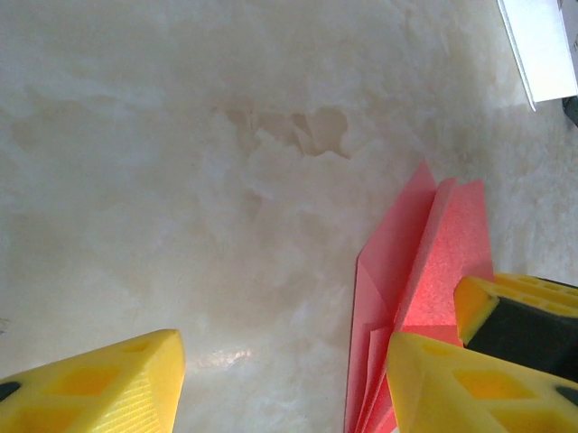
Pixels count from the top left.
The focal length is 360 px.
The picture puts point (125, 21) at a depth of 124 millimetres.
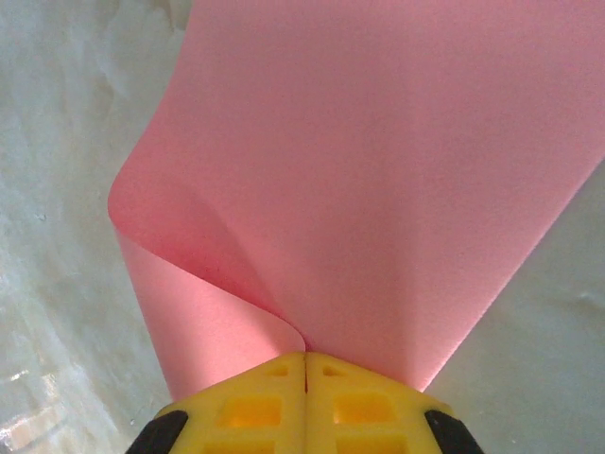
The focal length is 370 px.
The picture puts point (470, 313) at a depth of 71 millimetres.
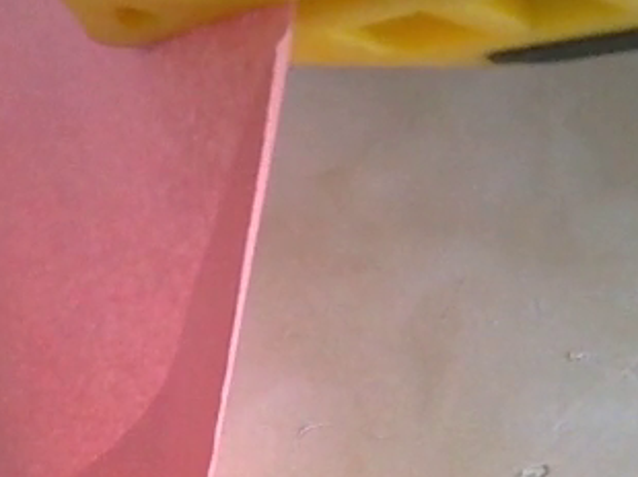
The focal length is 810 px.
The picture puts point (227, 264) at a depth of 91 millimetres.
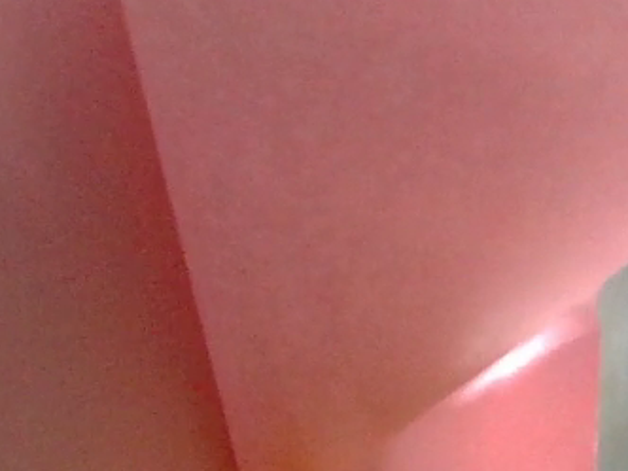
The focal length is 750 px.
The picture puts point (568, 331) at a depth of 121 millimetres.
